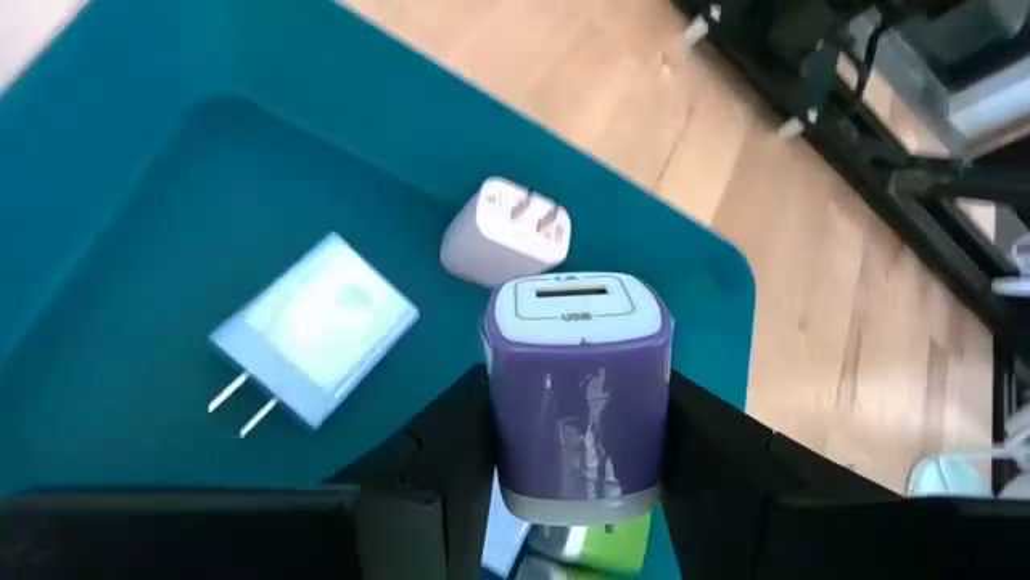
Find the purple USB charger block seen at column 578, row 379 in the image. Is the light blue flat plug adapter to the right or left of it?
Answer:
left
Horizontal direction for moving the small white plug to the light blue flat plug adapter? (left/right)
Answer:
left
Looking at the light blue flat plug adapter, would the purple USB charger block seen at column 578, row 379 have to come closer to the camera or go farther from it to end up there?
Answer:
farther
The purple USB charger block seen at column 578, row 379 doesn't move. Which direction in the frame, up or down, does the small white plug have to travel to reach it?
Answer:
down
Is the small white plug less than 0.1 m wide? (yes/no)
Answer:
yes
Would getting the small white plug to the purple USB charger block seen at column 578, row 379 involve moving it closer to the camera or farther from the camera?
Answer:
closer
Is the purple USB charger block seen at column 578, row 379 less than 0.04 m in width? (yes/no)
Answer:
yes
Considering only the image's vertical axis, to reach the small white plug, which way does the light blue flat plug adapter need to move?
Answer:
up
